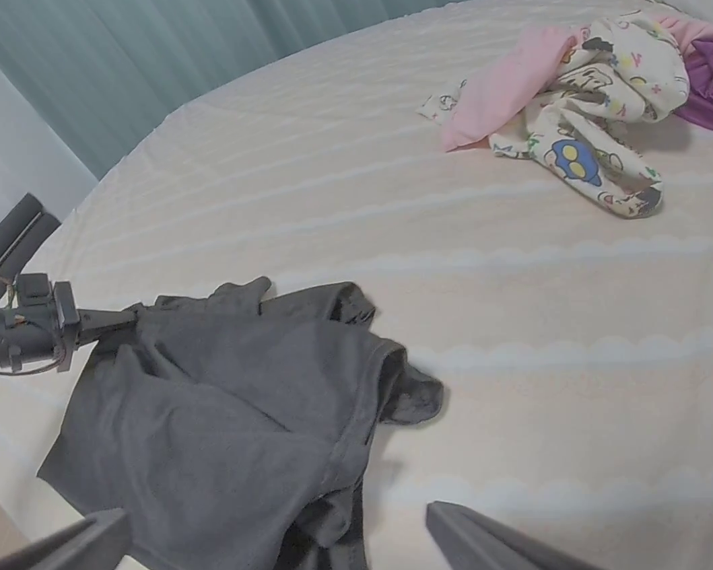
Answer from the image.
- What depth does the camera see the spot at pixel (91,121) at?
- The z-distance from the camera to the spot at pixel (91,121) is 174.3 centimeters.
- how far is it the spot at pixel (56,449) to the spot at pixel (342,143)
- Going straight from the spot at pixel (56,449) to the spot at pixel (342,143) covers 48.1 centimeters.
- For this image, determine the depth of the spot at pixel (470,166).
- In this image, the depth of the spot at pixel (470,166) is roughly 33.0 centimeters.
